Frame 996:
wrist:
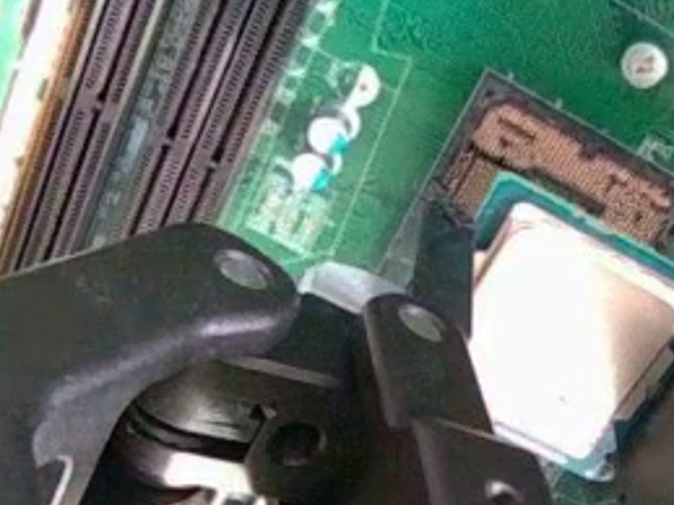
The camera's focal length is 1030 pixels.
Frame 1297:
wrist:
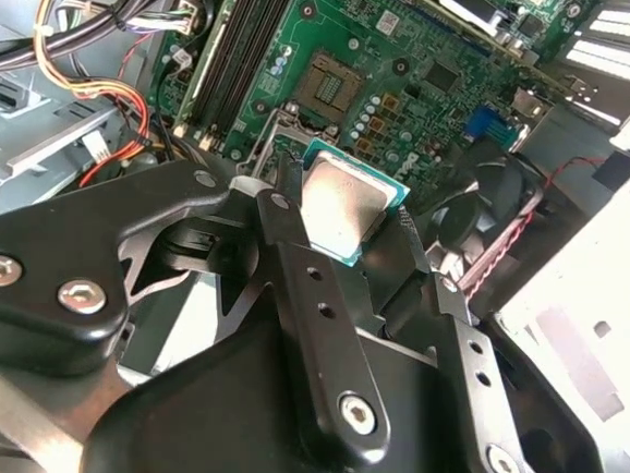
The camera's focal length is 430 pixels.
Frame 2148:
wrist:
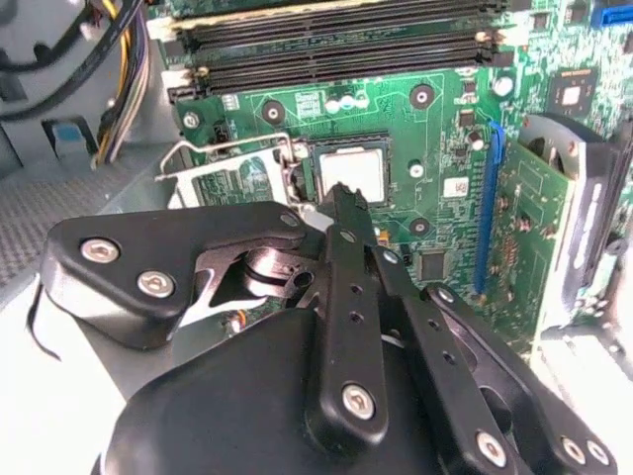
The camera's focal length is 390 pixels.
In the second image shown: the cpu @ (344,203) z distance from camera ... 15 centimeters
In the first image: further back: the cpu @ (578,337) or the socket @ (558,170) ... the socket
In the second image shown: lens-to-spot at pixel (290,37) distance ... 30 centimeters
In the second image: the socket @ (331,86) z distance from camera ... 32 centimeters
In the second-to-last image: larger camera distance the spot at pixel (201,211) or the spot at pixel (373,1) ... the spot at pixel (373,1)
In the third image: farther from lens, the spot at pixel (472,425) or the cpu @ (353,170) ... the cpu @ (353,170)
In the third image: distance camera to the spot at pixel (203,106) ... 20 centimeters
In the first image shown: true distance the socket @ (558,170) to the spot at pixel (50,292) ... 10 centimeters
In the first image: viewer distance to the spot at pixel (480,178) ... 18 centimeters
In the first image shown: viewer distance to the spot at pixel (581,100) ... 17 centimeters
